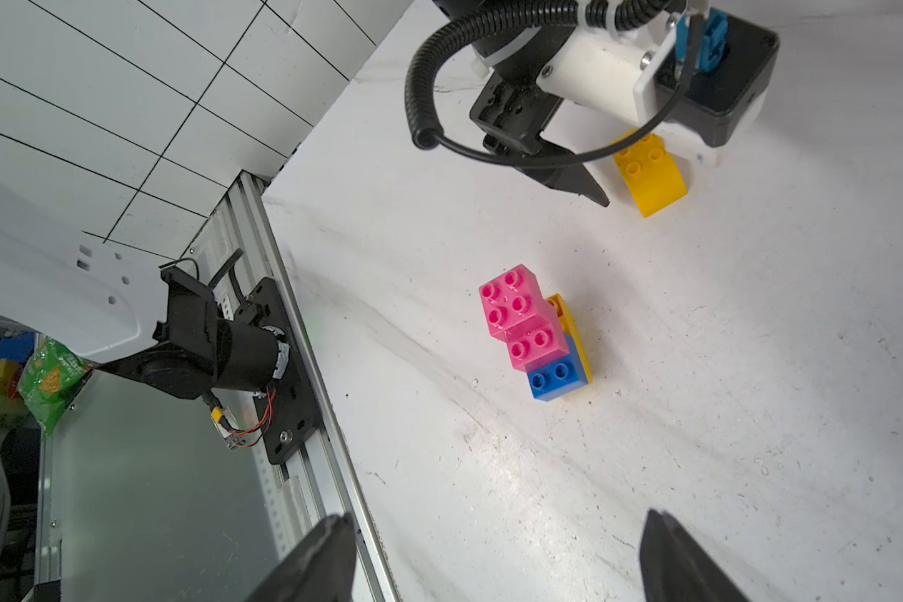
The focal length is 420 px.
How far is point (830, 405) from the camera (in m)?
0.220
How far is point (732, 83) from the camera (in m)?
0.151
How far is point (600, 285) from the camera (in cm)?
30.0
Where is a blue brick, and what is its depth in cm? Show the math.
Pixel: (553, 379)
Edge pixels: (528, 379), (580, 358)
Span in the image = sqrt((580 - 528)^2 + (379 - 358)^2) = 56 px
Physical span: about 3.5 cm
Depth = focal length * physical span / span in the image = 420 * 3.5 / 56 = 26.2 cm
